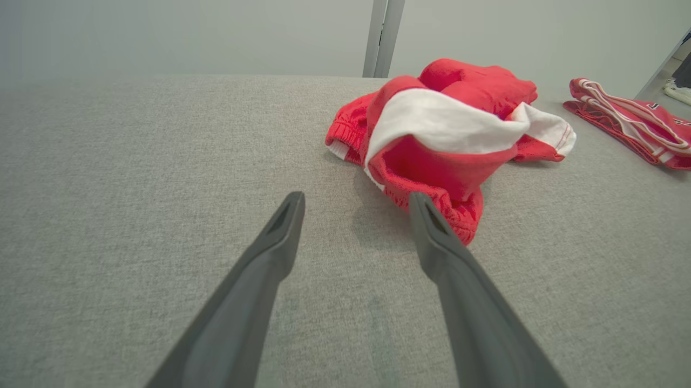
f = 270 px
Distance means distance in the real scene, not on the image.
1. Judging from the image, how far is point (152,199) from point (266,111)? Use a full sentence.
The 3D distance between point (152,199) and point (266,111) comes to 0.138m.
2. Find the distance between point (284,30) and the camera. Use a full sentence.
The image puts point (284,30) at a depth of 0.583m.
3. Along the optical axis, what's the offset from point (91,263) to point (355,146)? Use a full sentence.
Depth-wise, point (355,146) exceeds point (91,263) by 0.068m.
4. Looking at this photo, what's the depth of point (152,199)? Use a full sentence.
Seen from the camera, point (152,199) lies at a depth of 0.174m.
5. Tell me how far into the scene point (344,93) sits, measured from the camera. Use a full sentence.
The range from the camera to point (344,93) is 0.328m.
